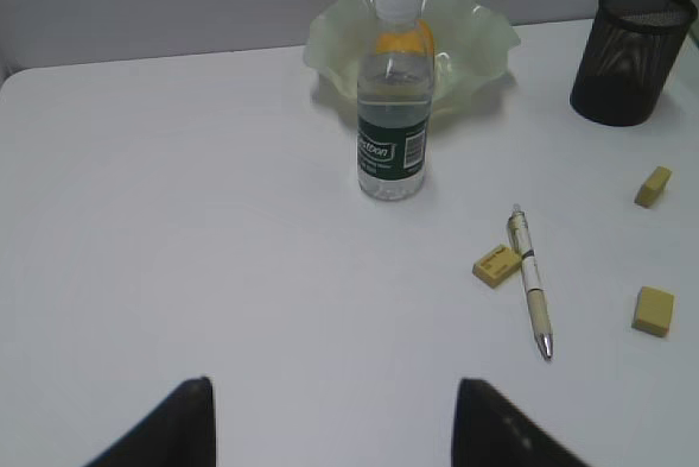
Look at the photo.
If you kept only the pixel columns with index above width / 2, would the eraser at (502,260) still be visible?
yes

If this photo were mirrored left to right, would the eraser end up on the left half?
yes

